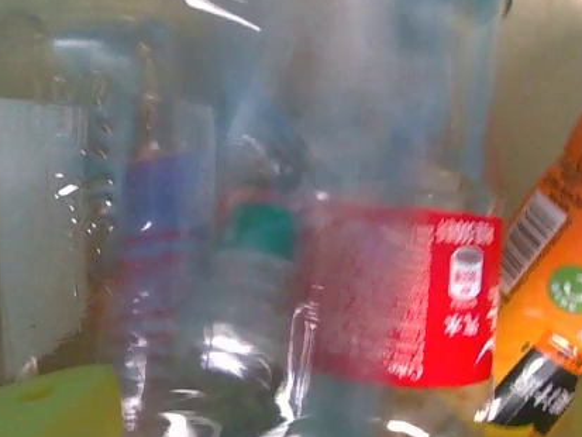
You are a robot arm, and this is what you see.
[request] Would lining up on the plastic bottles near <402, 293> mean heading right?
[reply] yes
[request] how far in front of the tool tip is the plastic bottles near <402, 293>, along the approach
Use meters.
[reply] 0.044 m
